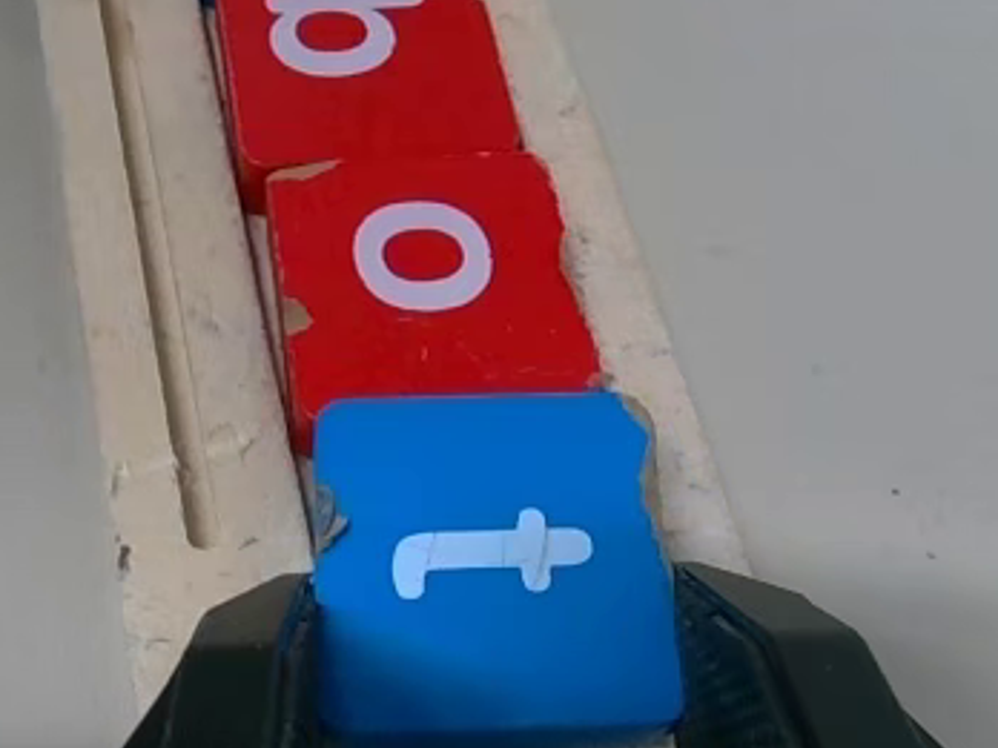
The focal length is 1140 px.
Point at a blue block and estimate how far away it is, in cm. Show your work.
Location: (491, 568)
Opposite edges: (316, 580), (666, 568)
Size in the image = √((666 − 316)² + (580 − 568)²) = 350 px
Physical size ≈ 2.9 cm
Depth = focal length × physical size ÷ size in the image = 1140 × 2.9 ÷ 350 = 9.4 cm
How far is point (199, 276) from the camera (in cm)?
11.4
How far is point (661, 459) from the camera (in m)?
0.11
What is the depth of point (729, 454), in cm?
11.5
